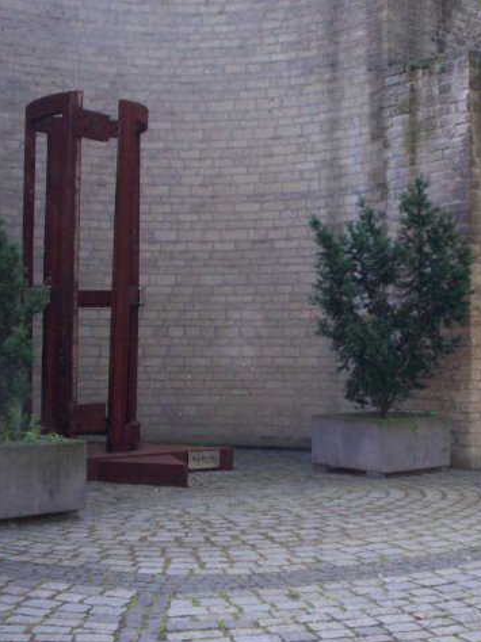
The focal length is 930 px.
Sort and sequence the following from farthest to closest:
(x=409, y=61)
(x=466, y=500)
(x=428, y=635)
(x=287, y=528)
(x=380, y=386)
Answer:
(x=409, y=61), (x=380, y=386), (x=466, y=500), (x=287, y=528), (x=428, y=635)

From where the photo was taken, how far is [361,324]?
9.46 m

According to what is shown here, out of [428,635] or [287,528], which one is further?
[287,528]

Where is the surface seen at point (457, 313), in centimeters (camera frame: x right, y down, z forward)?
(224, -8, 958)

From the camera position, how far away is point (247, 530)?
6.52 m

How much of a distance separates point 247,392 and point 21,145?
4.24m

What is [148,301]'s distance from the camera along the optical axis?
12.3 meters

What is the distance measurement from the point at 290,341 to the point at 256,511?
491cm

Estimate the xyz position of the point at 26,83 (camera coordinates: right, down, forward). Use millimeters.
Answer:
(-2686, -2983, 11797)

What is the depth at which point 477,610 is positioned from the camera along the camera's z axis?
181 inches

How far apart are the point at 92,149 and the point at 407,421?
5.61 metres

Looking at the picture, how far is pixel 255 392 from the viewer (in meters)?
12.1

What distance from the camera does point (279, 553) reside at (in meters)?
5.79

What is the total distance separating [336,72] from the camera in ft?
39.2

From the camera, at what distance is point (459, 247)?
972 cm

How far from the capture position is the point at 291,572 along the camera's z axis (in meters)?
5.32

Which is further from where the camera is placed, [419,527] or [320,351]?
[320,351]

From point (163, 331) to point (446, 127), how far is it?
446 cm

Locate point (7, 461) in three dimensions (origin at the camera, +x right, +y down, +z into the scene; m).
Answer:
(-1.64, 0.99, 6.54)

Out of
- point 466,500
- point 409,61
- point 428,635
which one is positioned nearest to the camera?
point 428,635

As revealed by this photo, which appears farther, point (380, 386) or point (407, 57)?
point (407, 57)

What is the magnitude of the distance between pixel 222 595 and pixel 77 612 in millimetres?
776

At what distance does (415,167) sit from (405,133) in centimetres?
45
